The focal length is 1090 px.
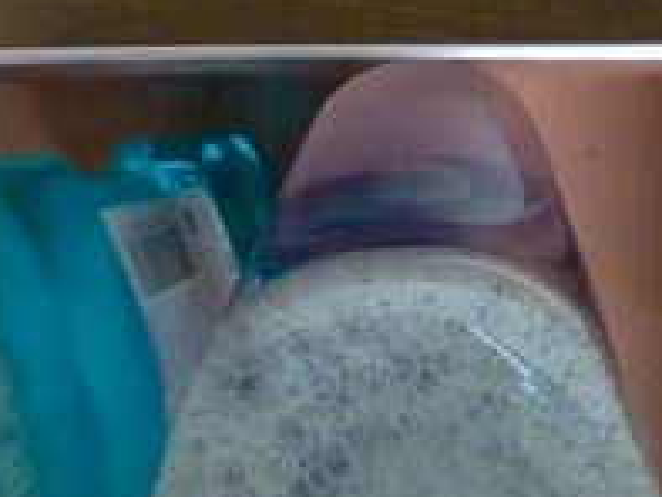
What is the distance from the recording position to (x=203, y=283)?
17.2 cm

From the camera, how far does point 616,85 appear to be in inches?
8.98

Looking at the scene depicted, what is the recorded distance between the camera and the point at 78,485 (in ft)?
0.409

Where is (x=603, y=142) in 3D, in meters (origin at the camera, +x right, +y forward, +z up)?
(0.057, 0.229, 0.022)

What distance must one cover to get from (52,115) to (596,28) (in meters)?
0.120

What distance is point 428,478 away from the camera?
8.0cm

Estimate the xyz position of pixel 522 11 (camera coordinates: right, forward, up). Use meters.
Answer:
(0.040, 0.231, 0.049)

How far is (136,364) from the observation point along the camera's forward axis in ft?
0.455

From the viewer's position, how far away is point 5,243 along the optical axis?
121mm

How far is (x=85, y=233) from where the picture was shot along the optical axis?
5.46 inches

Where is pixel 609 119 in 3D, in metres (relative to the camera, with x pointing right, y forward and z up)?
(0.058, 0.229, 0.027)

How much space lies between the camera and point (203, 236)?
18.2cm

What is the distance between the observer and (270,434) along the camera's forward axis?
8.5 cm
